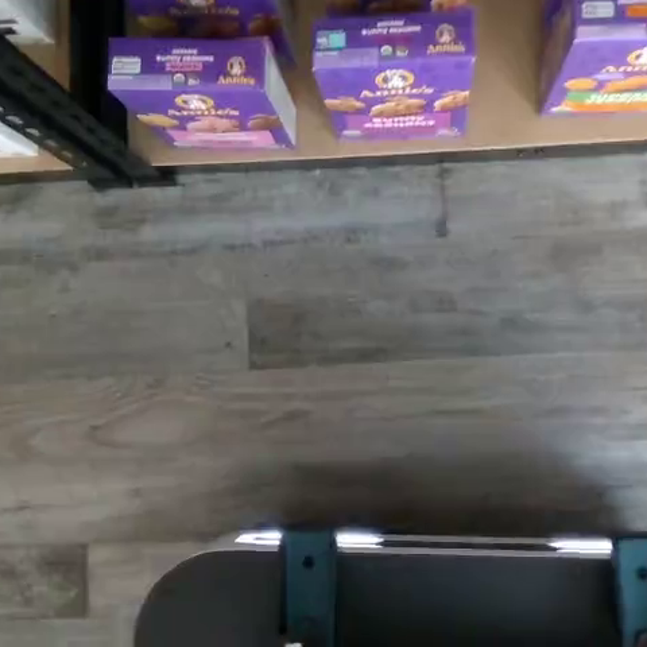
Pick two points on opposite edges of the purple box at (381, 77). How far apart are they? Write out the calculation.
Physical span ~ 13.6 cm
Edge pixels: (318, 82), (472, 72)
Apparent span = sqrt((472 - 318)**2 + (82 - 72)**2) = 154 px
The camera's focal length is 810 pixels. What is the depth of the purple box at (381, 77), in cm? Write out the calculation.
Distance = focal length * physical span / apparent span = 810 * 13.6 / 154 = 71.5 cm
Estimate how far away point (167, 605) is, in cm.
60.5
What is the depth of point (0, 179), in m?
1.00
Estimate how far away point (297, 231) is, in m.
0.96
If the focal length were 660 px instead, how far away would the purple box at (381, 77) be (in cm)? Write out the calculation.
Distance = focal length * physical span / apparent span = 660 * 13.6 / 154 = 58.3 cm
